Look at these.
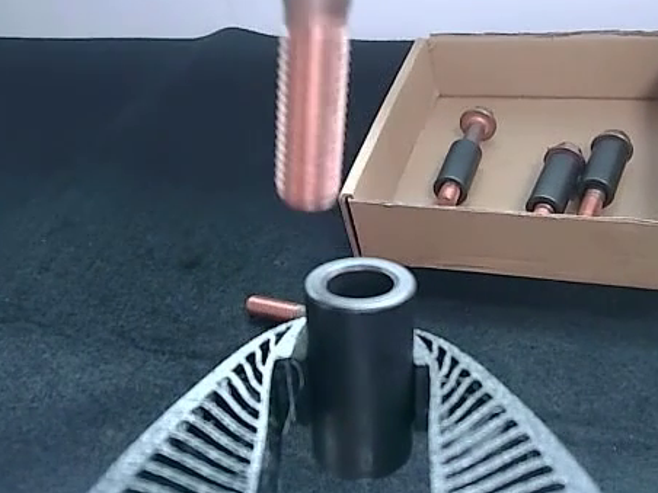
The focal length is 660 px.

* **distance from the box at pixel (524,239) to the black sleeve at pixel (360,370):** 176 mm
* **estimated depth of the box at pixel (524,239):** 271 mm
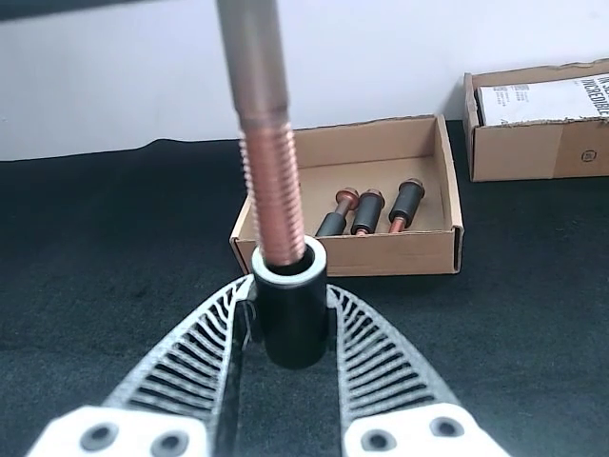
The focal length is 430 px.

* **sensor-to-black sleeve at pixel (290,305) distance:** 113 mm
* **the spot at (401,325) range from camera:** 271 mm
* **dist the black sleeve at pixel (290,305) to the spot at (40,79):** 537 mm
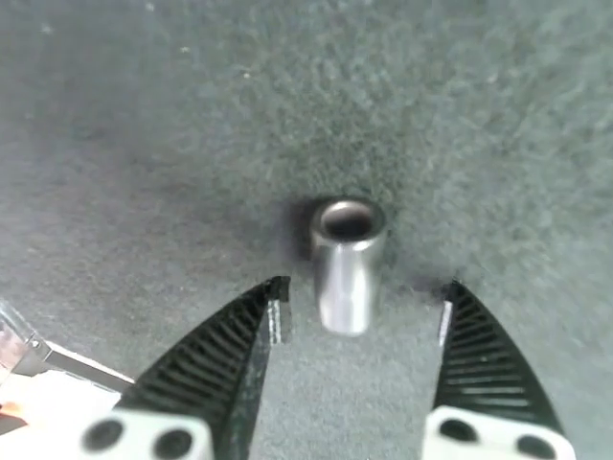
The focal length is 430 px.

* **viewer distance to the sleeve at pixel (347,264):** 114 mm
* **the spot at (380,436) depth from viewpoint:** 201 mm
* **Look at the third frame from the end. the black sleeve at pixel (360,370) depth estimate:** 114 mm
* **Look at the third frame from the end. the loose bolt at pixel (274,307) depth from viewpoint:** 303 mm
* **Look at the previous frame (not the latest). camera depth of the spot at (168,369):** 94 mm
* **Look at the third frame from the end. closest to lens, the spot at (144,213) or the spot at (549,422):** the spot at (549,422)
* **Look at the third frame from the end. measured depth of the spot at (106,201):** 403 mm
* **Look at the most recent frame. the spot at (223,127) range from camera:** 114 mm
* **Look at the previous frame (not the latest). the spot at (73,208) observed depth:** 469 mm
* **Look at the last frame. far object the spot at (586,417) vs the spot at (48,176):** the spot at (586,417)
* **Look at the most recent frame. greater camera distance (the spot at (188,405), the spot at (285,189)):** the spot at (285,189)
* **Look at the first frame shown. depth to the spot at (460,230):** 278 mm
